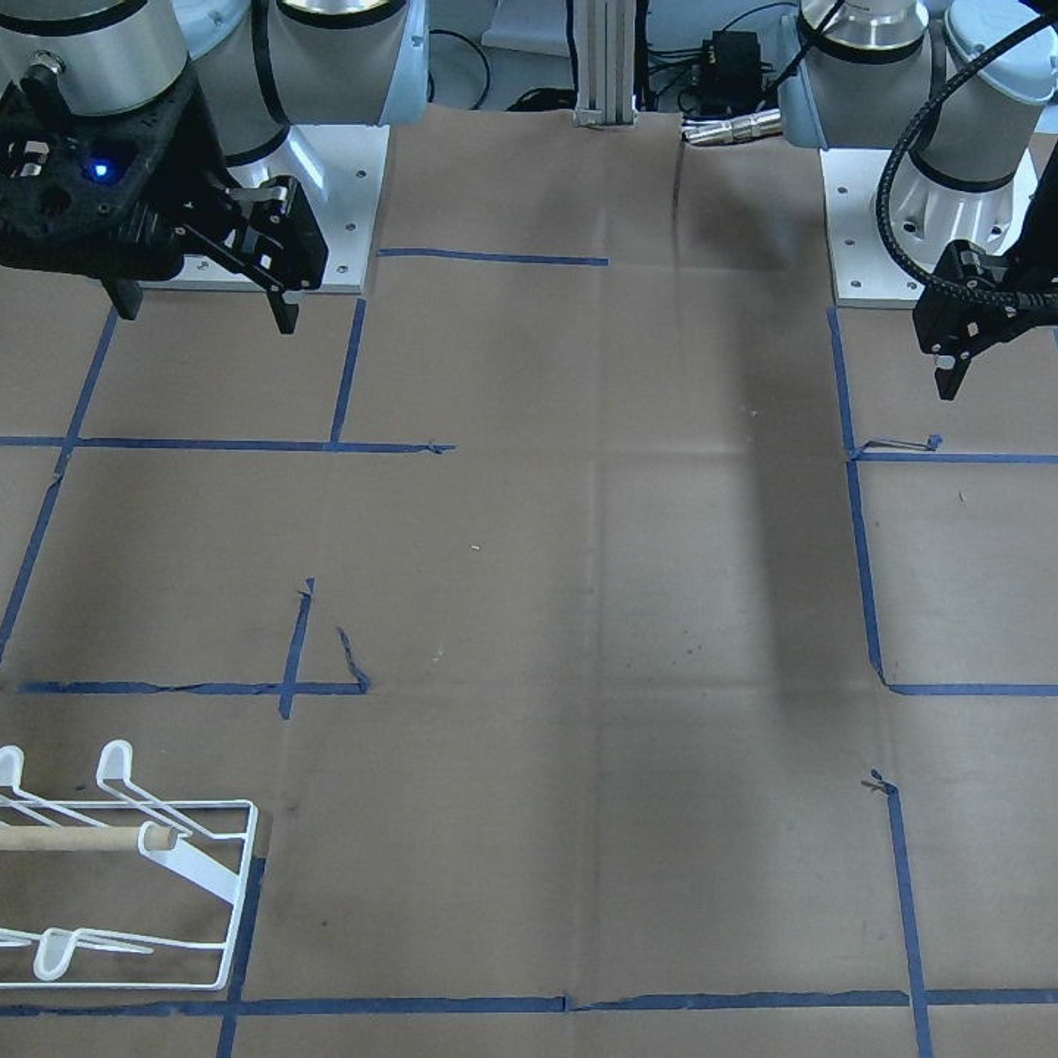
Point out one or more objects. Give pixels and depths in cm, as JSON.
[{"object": "white wire cup rack", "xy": [115, 920], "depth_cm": 74.8}, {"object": "aluminium frame post", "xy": [604, 30], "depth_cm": 109.0}]
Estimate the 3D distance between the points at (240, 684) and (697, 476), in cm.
43.3
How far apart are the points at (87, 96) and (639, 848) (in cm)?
60.0
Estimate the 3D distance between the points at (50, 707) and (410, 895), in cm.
33.8
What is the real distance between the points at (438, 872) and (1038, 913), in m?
0.457
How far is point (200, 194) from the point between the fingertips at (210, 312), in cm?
11.0
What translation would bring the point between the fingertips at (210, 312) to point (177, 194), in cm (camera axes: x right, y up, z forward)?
3.7, 3.1, -11.7
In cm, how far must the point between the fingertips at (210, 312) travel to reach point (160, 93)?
17.7
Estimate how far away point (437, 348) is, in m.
1.029
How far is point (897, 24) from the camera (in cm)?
89.5
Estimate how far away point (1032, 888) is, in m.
0.793
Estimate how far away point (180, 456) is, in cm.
94.5
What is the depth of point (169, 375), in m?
0.991
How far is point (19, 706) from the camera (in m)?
0.825
